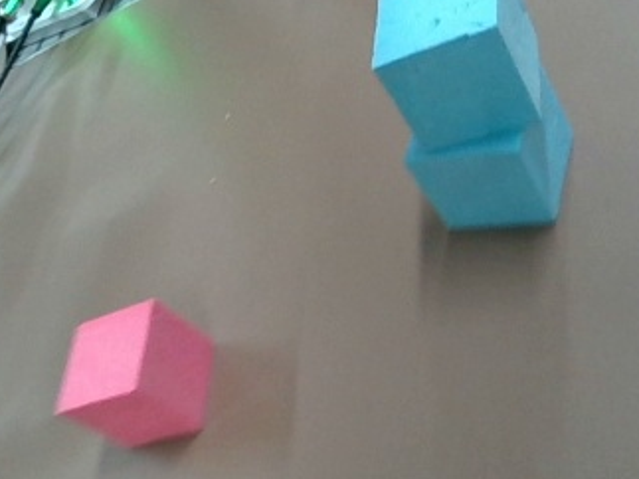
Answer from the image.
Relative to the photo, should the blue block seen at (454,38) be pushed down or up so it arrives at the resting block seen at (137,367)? down
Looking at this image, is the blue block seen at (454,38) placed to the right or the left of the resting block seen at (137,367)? right
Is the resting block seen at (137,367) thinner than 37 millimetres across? nope
